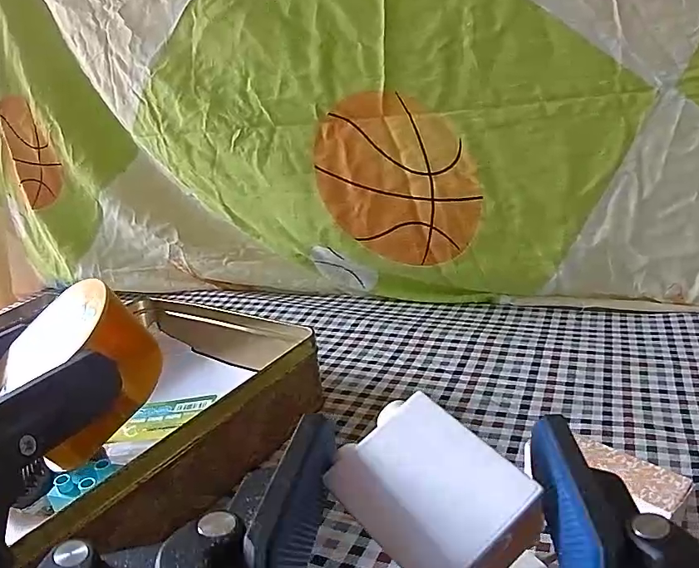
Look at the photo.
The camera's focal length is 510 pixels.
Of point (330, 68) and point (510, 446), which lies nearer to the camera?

It looks like point (510, 446) is nearer.

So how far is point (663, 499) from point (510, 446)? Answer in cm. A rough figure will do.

roughly 12 cm

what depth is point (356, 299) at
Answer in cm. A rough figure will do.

53 cm or so.

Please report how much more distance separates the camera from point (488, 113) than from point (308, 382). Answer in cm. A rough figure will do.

It's 8 cm deeper.

